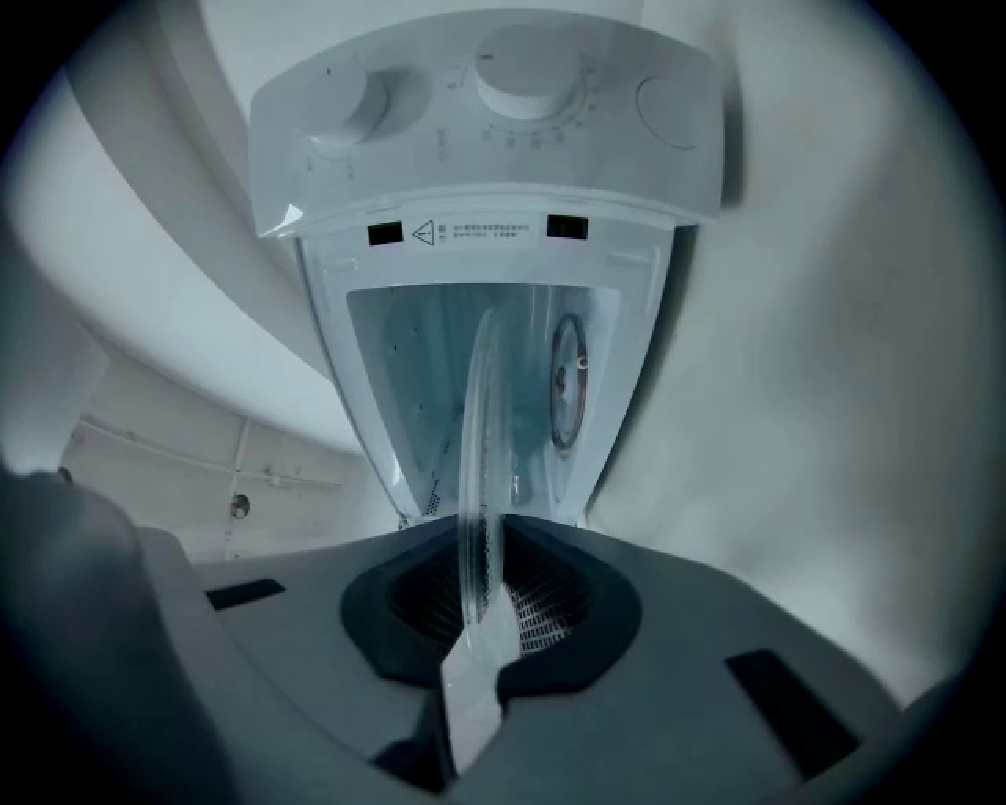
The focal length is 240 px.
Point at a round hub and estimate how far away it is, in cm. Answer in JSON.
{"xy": [566, 382], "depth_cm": 29.7}
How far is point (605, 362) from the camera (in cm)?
16.1
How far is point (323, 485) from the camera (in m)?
2.501
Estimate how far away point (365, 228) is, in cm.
10.4
